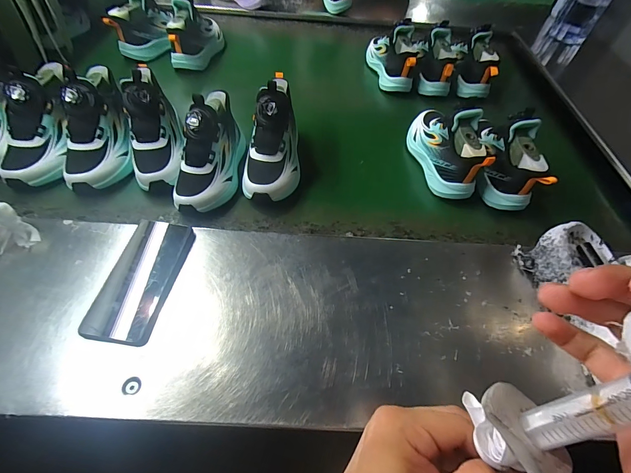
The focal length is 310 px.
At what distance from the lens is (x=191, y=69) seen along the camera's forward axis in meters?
0.764

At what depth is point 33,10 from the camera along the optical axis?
605 millimetres

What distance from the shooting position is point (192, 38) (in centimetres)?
71.5

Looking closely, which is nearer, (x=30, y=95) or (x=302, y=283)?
(x=302, y=283)

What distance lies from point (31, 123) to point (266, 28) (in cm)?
68.3

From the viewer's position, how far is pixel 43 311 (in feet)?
1.211

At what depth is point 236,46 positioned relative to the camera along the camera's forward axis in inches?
33.99

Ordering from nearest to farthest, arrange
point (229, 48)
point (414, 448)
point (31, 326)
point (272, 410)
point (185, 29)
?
point (414, 448), point (272, 410), point (31, 326), point (185, 29), point (229, 48)

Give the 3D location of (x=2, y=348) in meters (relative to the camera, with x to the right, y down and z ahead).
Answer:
(-0.347, 0.125, 0.348)

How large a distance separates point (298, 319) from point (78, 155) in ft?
1.475

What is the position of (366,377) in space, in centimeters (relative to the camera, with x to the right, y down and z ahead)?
(5.6, 15.3, 34.0)

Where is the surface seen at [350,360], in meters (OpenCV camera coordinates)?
(0.040, 0.139, 0.349)

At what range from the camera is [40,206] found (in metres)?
0.499

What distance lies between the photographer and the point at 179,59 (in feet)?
2.370

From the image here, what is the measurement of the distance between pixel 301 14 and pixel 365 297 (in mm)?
978

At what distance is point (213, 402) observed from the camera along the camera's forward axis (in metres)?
0.322

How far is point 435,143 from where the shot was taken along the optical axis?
1.793 ft

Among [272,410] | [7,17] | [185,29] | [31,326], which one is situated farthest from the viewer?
[185,29]

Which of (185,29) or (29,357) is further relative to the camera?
(185,29)

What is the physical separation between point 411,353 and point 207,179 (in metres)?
0.373

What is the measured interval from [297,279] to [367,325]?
0.105 metres

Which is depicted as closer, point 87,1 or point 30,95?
point 30,95

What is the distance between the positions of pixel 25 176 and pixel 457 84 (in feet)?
2.871
